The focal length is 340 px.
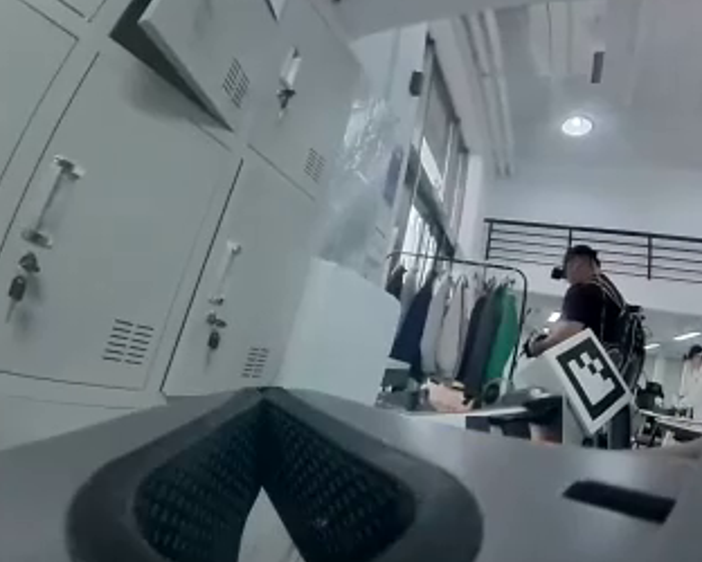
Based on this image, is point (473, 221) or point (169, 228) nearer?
point (169, 228)

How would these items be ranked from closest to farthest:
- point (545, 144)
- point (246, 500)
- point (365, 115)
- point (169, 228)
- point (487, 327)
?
point (246, 500) → point (169, 228) → point (365, 115) → point (487, 327) → point (545, 144)

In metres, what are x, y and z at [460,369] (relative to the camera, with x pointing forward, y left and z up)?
(2.110, -0.658, -0.534)

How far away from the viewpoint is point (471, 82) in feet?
13.90

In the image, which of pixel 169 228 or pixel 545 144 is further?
pixel 545 144

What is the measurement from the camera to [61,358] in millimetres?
336

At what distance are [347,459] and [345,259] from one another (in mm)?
993

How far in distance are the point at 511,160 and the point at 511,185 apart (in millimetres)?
440

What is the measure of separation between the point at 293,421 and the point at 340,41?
3.019ft

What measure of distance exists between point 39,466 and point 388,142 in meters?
1.34

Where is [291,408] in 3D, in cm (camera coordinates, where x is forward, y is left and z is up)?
(10.3, 1.7, -3.9)

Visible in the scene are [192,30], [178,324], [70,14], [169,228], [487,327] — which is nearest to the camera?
[70,14]

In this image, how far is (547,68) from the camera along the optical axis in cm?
405.1

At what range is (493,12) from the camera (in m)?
3.30

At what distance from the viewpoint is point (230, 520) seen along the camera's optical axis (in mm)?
92

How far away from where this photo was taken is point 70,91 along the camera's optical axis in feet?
0.88

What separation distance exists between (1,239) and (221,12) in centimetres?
44.3

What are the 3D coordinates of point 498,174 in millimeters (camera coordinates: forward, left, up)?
(6167, -2794, 1868)

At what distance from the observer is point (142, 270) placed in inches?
16.54

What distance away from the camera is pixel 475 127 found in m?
5.07

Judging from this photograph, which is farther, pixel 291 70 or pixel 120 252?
pixel 291 70

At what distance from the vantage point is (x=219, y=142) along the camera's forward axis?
1.611ft

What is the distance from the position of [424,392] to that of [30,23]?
7.296 ft
